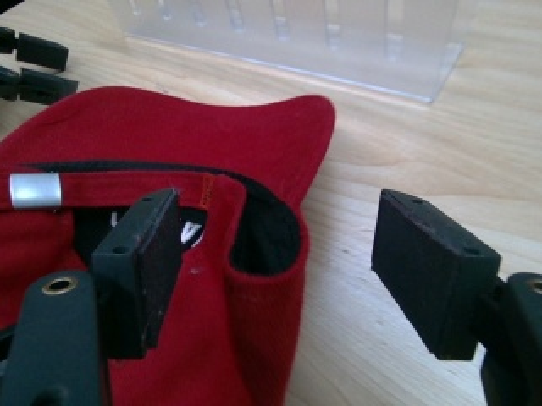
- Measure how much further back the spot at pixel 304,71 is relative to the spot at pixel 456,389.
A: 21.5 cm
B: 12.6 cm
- B
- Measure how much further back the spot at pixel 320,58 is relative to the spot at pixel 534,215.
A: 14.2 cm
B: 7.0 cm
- B
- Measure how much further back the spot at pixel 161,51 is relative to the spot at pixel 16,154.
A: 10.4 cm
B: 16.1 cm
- A
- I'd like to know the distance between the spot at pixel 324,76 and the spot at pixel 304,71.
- 1.6 cm
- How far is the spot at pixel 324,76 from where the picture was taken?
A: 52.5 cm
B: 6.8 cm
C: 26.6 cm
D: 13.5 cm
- C
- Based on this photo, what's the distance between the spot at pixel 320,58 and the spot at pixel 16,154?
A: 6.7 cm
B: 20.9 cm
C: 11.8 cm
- B
